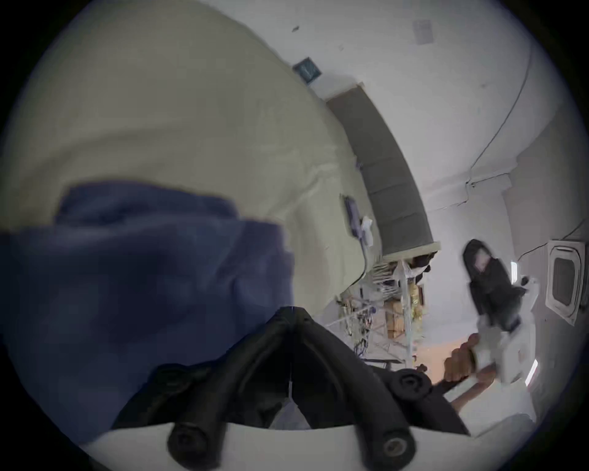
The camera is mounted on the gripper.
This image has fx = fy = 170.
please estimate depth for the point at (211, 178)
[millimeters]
153 millimeters.
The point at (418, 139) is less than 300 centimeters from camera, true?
Yep.
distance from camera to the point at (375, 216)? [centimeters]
82.0 centimeters.
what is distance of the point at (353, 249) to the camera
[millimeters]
532 millimeters.
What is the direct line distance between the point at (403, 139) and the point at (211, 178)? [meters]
2.255 meters.
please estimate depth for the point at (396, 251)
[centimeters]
77.7 centimeters.
